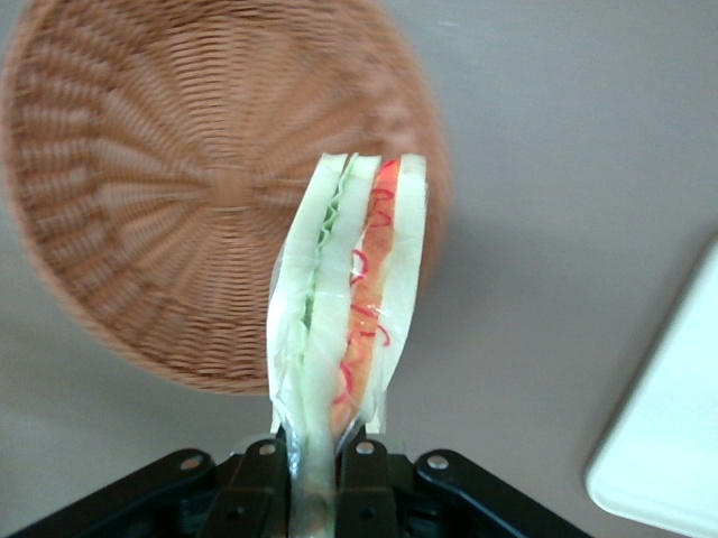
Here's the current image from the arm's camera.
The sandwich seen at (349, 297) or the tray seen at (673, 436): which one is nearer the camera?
The sandwich
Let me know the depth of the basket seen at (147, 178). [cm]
31.8 centimetres
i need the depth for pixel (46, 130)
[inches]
11.3 inches
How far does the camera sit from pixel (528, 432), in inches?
14.5 inches
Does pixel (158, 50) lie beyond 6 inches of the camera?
Yes
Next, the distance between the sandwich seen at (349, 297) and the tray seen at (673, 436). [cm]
36.1 centimetres
